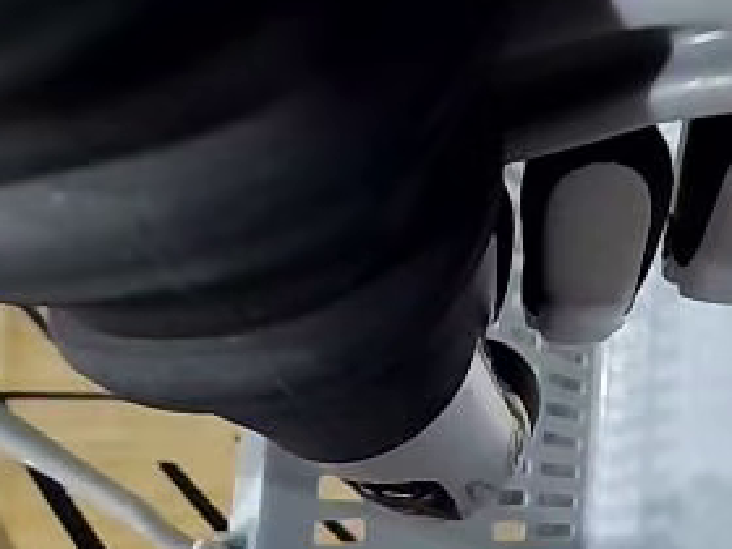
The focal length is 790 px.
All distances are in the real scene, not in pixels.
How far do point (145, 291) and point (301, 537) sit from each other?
0.18 metres

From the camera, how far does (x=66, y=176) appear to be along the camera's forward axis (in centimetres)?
5.9

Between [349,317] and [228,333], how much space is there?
10mm

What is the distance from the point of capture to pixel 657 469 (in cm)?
32.1

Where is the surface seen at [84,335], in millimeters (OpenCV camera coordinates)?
(-25, 6, 73)

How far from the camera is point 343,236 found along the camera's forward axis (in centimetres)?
6.2

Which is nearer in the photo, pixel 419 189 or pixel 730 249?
pixel 419 189

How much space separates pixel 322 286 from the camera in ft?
0.21

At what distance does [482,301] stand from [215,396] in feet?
0.09

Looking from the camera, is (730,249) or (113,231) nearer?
(113,231)

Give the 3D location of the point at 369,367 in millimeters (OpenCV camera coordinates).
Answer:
(0, 8, 71)

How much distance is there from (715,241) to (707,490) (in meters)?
0.25

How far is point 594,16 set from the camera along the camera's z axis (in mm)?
69

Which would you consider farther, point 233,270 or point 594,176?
point 594,176

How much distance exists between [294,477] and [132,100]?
187 mm

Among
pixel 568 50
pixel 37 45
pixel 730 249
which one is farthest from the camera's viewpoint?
pixel 730 249

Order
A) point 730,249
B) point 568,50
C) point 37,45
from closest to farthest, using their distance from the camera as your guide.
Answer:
1. point 37,45
2. point 568,50
3. point 730,249

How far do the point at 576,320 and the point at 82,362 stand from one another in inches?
2.56

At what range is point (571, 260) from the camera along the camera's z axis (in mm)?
100

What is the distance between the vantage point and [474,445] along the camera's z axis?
0.313 feet

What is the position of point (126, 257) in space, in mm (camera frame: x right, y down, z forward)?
(-17, -1, 61)

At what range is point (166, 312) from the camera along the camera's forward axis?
0.219 ft

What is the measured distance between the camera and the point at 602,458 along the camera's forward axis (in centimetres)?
33.6
